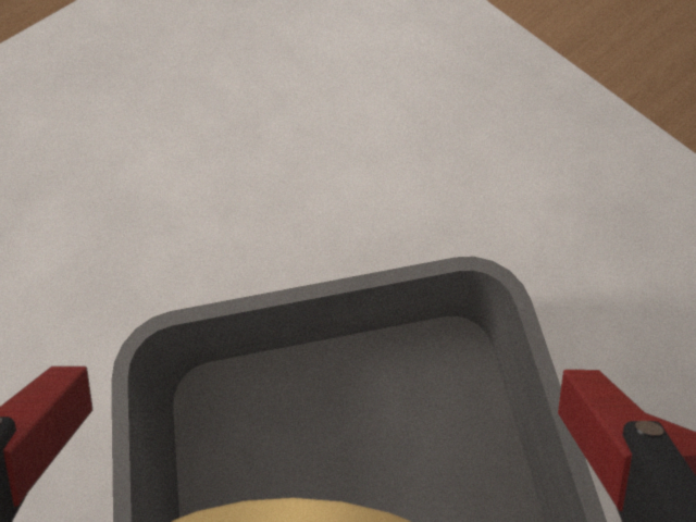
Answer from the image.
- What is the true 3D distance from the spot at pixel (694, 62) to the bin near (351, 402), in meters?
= 1.38
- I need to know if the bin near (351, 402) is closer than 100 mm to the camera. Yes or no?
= No.
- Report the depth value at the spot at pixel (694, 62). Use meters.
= 1.32
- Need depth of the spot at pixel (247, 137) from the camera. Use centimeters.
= 37
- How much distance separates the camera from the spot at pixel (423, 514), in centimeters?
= 28
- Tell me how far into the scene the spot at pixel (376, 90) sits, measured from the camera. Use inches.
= 15
